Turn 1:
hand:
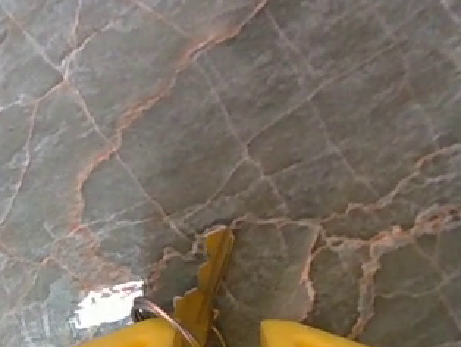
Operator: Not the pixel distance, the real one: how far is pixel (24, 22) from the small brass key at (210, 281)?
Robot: 4.9 centimetres
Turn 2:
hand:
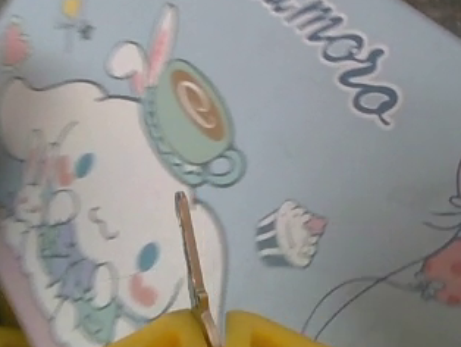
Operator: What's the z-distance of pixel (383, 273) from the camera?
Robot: 9.6 centimetres
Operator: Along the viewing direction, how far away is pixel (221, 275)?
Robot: 11.4 centimetres
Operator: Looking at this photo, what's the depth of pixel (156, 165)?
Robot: 12.8 centimetres
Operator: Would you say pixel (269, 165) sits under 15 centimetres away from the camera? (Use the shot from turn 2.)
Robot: Yes
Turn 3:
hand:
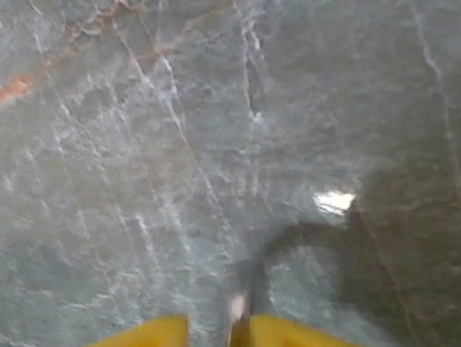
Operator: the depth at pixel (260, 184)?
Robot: 10.7 centimetres
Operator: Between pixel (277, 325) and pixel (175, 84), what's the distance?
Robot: 5.3 centimetres
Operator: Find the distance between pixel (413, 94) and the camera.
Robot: 8.2 centimetres
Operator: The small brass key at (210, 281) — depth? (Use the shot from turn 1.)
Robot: 9.2 centimetres
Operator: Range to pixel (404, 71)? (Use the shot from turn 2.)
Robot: 9.8 centimetres
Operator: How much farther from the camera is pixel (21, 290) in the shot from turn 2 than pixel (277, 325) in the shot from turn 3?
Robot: 7.7 centimetres
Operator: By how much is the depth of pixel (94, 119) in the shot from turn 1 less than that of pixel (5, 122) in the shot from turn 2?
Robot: 9.2 centimetres
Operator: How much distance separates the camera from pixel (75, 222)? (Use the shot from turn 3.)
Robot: 16.0 centimetres
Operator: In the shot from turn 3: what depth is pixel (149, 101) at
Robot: 12.3 centimetres
